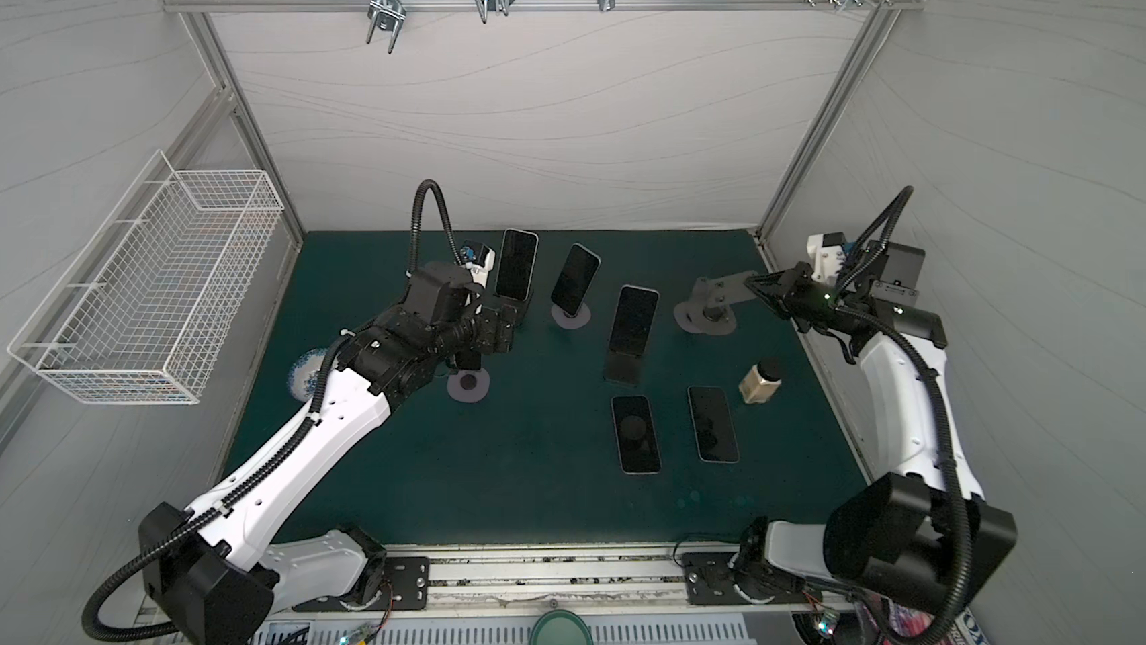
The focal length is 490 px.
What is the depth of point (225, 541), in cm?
39.1
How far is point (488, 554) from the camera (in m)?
0.784
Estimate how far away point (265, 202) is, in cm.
77.8
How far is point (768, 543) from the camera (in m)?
0.656
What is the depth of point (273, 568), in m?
0.483
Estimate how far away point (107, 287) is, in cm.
64.3
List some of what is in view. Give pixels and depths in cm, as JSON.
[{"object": "centre cracked phone", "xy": [631, 413], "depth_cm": 93.9}, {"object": "black stand", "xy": [616, 370], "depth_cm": 101.1}, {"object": "white wire basket", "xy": [148, 314], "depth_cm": 69.5}, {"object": "green round lid", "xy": [561, 641], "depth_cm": 61.9}, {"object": "grey round stand", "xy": [467, 385], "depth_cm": 97.8}]
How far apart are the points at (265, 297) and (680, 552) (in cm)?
102.5
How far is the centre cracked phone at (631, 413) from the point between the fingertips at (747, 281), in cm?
32.8
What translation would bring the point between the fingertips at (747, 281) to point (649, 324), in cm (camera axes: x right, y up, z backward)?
-12.4, -8.1, -13.4
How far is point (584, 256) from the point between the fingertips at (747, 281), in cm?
30.2
